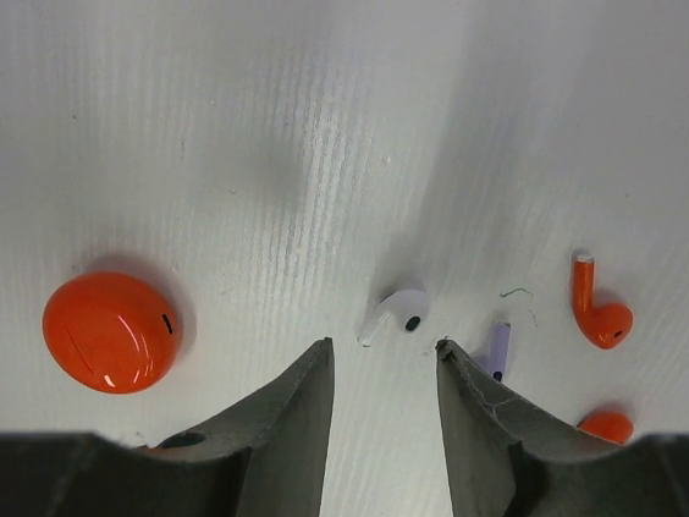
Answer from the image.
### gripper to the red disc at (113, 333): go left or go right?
left

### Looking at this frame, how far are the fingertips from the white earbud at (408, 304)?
2.4 centimetres

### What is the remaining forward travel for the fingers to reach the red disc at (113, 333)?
1.5 centimetres

